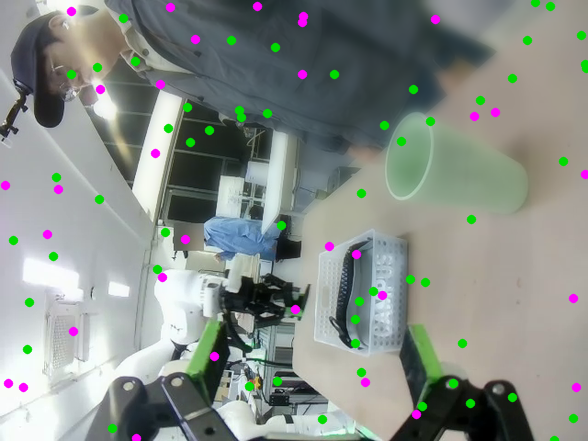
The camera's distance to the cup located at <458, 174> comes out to 276mm.
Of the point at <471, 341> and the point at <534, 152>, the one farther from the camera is the point at <471, 341>.
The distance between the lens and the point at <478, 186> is 288mm.
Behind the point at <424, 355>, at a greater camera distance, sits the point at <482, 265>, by 301mm.
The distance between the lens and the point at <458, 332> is 449mm.
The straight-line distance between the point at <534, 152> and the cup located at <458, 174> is 143mm.
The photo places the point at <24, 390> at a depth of 2536mm.
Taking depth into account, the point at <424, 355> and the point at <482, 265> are 373mm apart.
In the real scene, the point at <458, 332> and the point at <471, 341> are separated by 36mm, point to point.
